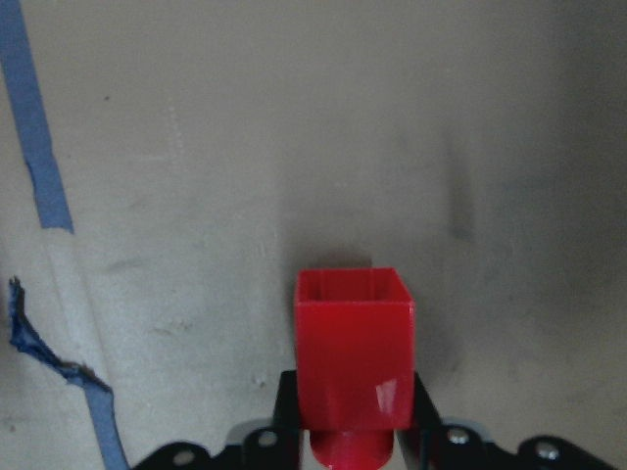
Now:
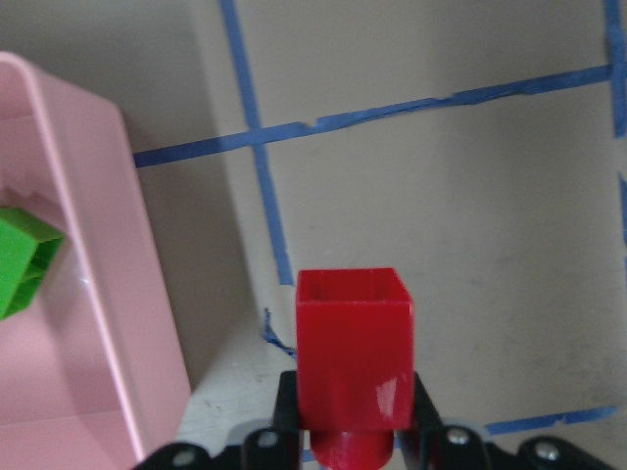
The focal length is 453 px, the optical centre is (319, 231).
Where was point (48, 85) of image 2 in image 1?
out of view
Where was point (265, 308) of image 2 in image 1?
[9, 280]
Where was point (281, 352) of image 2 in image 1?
[49, 372]
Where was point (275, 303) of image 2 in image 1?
[33, 268]
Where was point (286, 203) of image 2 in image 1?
[48, 43]
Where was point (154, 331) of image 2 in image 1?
out of view
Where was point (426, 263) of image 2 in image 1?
[354, 194]
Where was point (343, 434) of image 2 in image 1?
moved
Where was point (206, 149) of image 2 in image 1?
out of view
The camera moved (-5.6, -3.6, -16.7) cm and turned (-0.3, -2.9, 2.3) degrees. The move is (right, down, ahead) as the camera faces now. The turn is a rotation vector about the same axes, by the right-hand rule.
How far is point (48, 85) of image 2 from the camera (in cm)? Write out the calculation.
In image 1: out of view, so can't triangulate
Depth ≈ 21.1 cm
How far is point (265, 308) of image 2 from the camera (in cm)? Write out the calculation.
In image 1: (9, 280)
Lens distortion: small
With the camera's turn undone = (9, 280) rotated by (0.3, 2.9, -2.3) degrees = (44, 288)
Parallax in x = 44 − 265 = -221 px
Pixels from centre = 44 − 319 = -275 px
Depth = (focal length × move right − pixels from centre × move ahead) / parallax = (453 × (-5.6) − (-275) × (-16.7)) / (-221) = (-2536.8 − 4592.5) / (-221) = -7129.3 / (-221) = 32.3 cm
